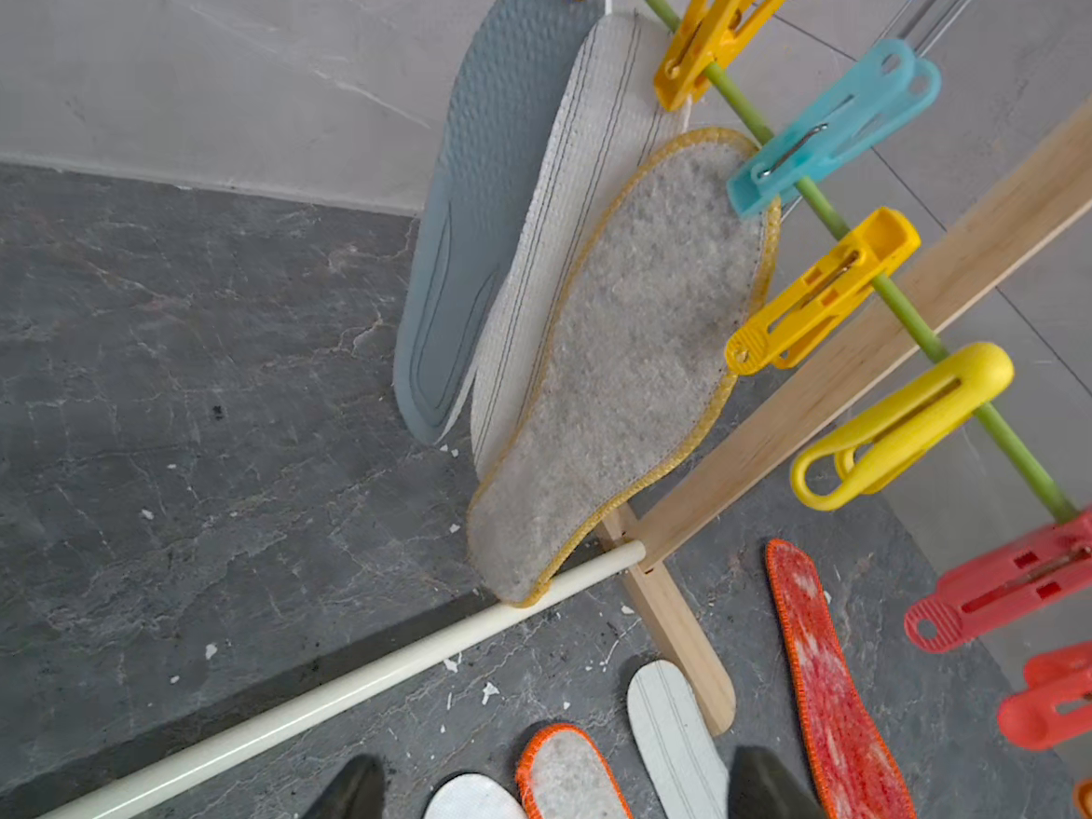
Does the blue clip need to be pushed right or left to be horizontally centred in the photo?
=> Left.
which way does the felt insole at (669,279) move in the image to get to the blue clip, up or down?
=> Up.
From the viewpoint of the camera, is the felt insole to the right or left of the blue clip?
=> Left.
